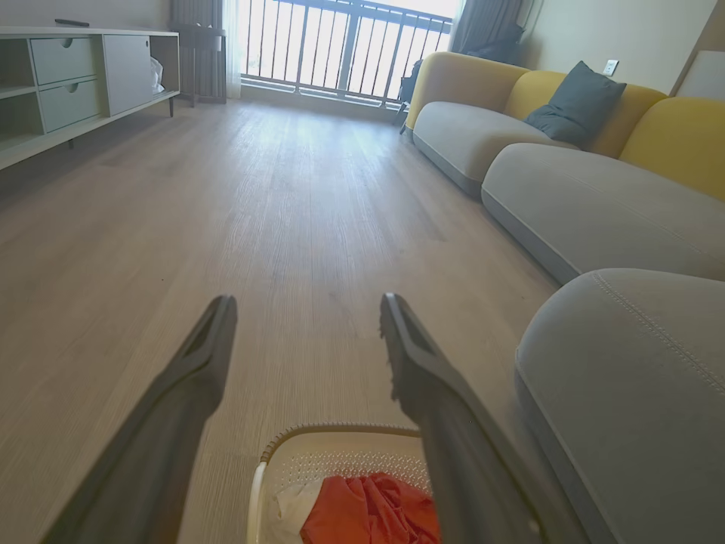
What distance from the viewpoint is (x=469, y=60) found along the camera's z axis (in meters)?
2.42

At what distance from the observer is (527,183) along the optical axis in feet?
4.71

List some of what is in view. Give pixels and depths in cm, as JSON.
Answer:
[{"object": "dark cushion", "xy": [575, 102], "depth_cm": 178.1}]

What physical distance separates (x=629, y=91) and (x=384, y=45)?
84.74 inches

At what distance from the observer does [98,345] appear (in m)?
0.68

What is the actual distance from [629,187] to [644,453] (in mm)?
931

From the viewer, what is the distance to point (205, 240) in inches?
42.34

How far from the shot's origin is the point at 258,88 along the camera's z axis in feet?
10.23

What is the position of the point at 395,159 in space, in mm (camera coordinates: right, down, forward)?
(195, -691, 2281)

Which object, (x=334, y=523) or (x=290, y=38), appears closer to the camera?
(x=334, y=523)

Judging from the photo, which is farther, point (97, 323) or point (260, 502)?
point (97, 323)

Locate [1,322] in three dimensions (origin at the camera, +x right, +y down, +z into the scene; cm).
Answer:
(-73.8, 10.5, 66.6)

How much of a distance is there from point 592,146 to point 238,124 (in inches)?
77.69

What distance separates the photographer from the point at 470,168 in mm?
1815

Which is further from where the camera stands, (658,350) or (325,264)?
(325,264)

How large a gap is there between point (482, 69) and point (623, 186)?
1650mm

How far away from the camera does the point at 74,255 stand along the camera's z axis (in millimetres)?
886

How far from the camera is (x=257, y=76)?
3148 millimetres
